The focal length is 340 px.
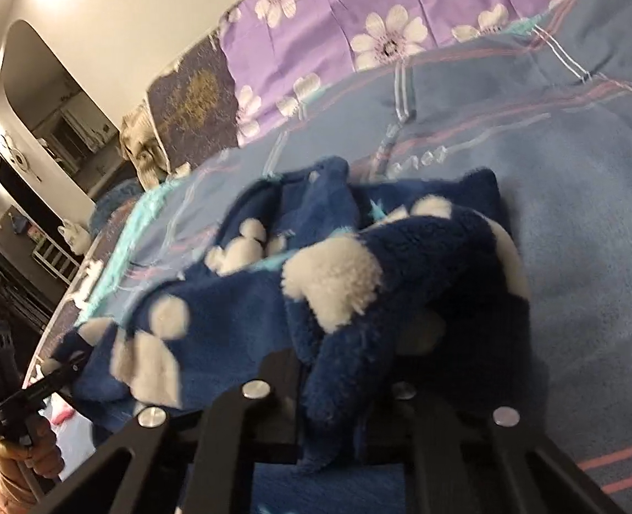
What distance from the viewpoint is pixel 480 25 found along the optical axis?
0.629m

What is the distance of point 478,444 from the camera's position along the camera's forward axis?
6.3cm

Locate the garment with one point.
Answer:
(326, 275)

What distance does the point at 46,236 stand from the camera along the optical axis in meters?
3.400

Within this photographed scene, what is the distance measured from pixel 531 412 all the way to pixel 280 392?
0.113 meters

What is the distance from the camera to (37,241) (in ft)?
10.915

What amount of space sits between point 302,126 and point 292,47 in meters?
0.443

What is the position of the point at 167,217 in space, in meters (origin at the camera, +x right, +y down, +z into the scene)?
(-0.398, -0.102, 0.838)

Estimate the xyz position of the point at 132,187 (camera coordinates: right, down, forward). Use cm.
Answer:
(-82.4, -30.0, 132.8)

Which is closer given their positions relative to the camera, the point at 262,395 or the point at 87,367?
the point at 262,395

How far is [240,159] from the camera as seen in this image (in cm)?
84.3

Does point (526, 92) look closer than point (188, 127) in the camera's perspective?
Yes

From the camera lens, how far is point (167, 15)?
1101 millimetres

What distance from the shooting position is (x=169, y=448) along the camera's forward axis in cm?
6.6

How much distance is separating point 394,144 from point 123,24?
165.8 cm

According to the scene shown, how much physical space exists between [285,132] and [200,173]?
30.7cm

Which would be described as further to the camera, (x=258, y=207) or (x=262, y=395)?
(x=258, y=207)

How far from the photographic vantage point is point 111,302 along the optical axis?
72.1cm
